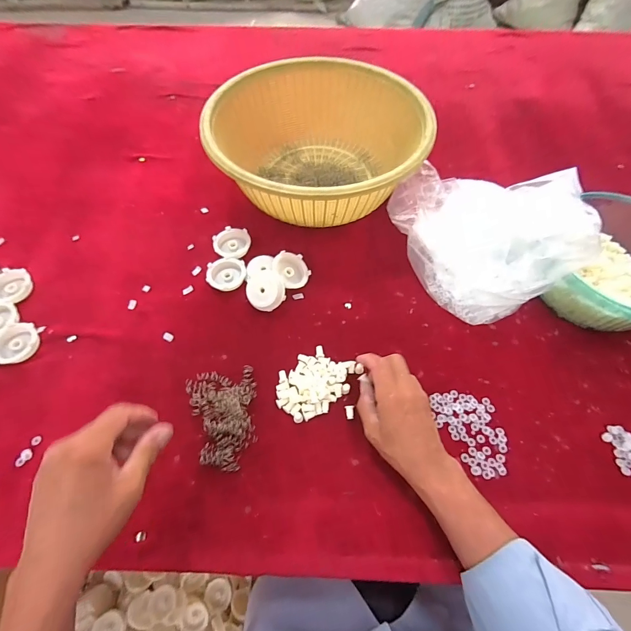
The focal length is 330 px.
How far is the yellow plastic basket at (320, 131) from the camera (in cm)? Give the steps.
Endpoints: (198, 135), (436, 135)
Physical size ≈ 41.7 cm
Size in the image = 436 − 198 = 238 px
Distance from the camera = focal length × physical size ÷ size in the image = 330 × 41.7 ÷ 238 = 57.8 cm
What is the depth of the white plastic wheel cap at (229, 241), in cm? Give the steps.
Endpoints: (212, 242), (251, 242)
Physical size ≈ 6.5 cm
Size in the image = 251 − 212 = 39 px
Distance from the camera = focal length × physical size ÷ size in the image = 330 × 6.5 ÷ 39 = 55.0 cm
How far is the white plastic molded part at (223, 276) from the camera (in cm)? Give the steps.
Endpoints: (205, 274), (246, 274)
Physical size ≈ 6.4 cm
Size in the image = 246 − 205 = 41 px
Distance from the camera = focal length × physical size ÷ size in the image = 330 × 6.4 ÷ 41 = 51.5 cm
